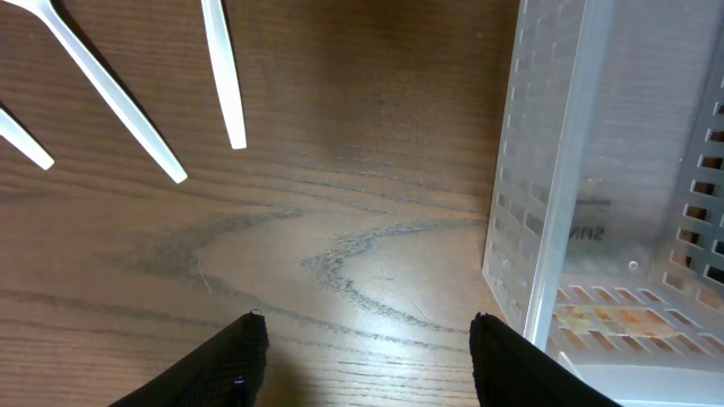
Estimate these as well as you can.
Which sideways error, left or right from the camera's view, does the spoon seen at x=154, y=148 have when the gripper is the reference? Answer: Left
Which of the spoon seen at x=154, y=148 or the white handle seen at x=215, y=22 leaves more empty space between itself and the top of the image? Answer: The spoon
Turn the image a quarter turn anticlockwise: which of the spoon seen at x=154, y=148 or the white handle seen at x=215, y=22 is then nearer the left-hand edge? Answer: The white handle
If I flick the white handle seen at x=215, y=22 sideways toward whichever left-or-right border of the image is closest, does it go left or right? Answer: Left
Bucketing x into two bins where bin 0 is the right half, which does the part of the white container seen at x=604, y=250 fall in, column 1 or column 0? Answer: Column 0
